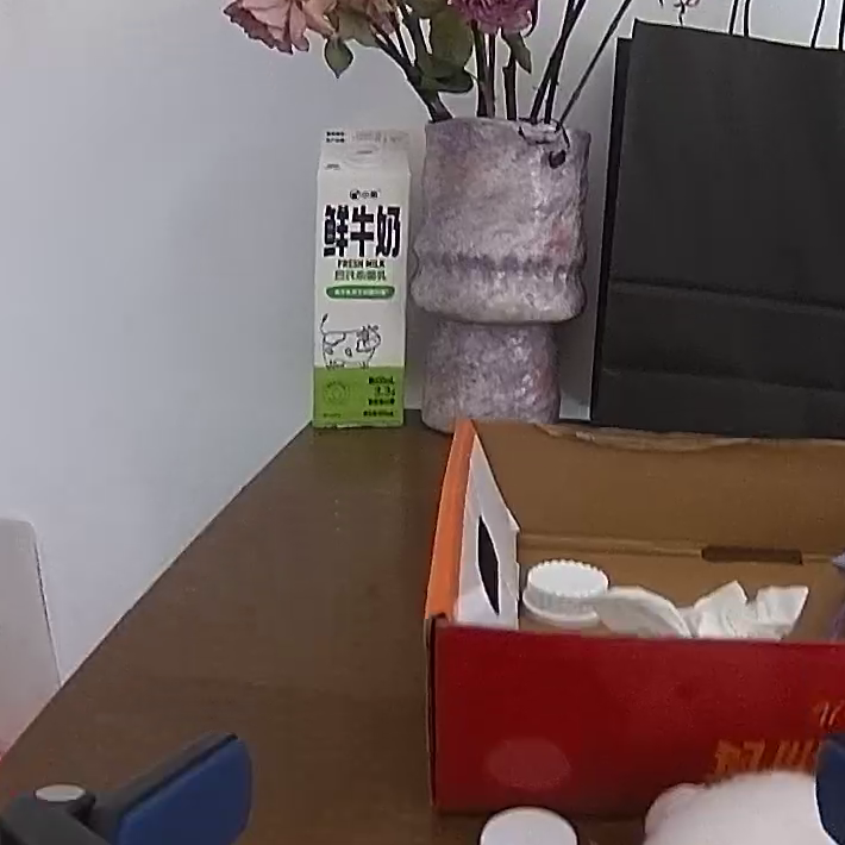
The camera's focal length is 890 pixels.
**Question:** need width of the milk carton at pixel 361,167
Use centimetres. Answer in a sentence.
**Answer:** Side to side, the width of the milk carton at pixel 361,167 is about 6.8 cm.

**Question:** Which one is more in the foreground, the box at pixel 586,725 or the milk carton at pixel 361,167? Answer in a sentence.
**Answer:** When the box at pixel 586,725 and the milk carton at pixel 361,167 are compared by distance to the camera, the closer is the box.

